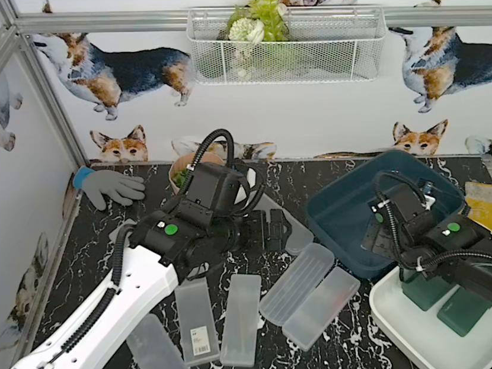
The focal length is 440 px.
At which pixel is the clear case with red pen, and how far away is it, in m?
(337, 286), 0.971 m
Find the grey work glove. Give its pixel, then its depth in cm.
(101, 185), 118.6 cm
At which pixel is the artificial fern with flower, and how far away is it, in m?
(256, 31), 0.832 m
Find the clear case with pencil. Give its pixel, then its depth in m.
(240, 324), 0.927 m
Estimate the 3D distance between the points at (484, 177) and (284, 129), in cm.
56.3
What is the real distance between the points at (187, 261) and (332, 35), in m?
0.657
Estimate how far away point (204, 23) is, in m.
0.932
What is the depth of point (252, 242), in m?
0.677
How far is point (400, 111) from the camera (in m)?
1.160
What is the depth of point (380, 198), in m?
0.630
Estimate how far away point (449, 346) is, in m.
0.910
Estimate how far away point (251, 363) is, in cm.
87.8
